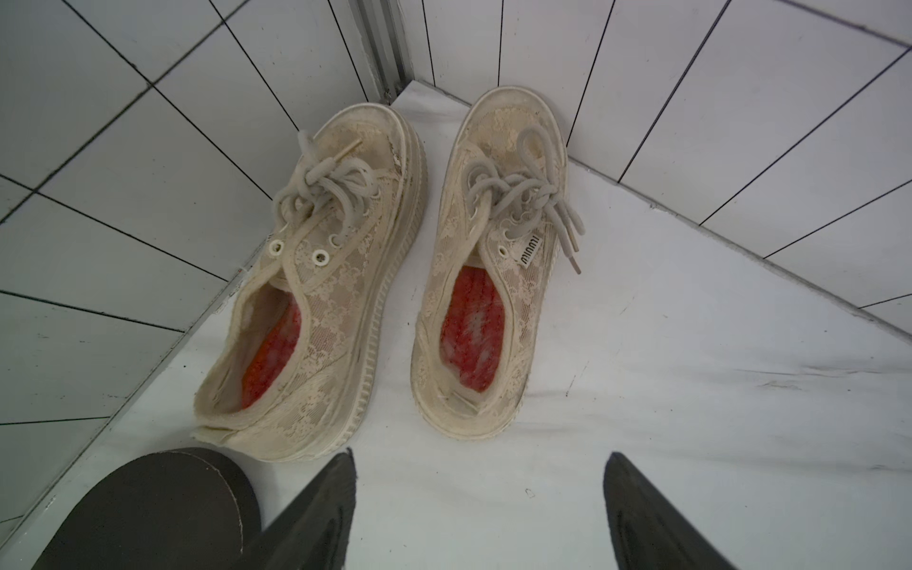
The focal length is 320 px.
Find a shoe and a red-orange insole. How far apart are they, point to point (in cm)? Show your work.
Shoe: at (508, 216), depth ≈ 19.4 cm
Red-orange insole: at (473, 323), depth ≈ 19.7 cm
Difference in the image plane ≈ 6.5 cm
Depth difference = 19.7 − 19.4 = 0.3 cm
Straight-line distance = √(difference in the image plane² + depth difference²) = √(6.5² + 0.3²) = 6.5 cm
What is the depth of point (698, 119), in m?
0.228
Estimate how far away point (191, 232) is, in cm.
26.0
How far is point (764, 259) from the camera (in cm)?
26.7
